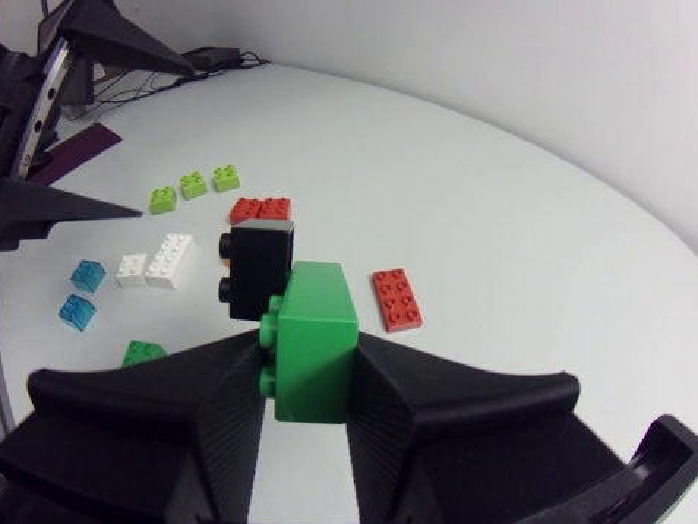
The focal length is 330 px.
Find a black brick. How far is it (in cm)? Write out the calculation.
Location: (256, 271)
Edge pixels: (229, 269), (291, 270)
Apparent size = √((291 - 229)² + (270 - 269)²) = 62 px
Actual size ≈ 2.0 cm
Distance = focal length · actual size / apparent size = 330 · 2.0 / 62 = 10.6 cm
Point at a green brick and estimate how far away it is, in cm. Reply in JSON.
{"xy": [315, 344], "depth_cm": 7.7}
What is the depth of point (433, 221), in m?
0.375
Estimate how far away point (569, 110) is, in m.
0.436
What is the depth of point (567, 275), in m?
0.301
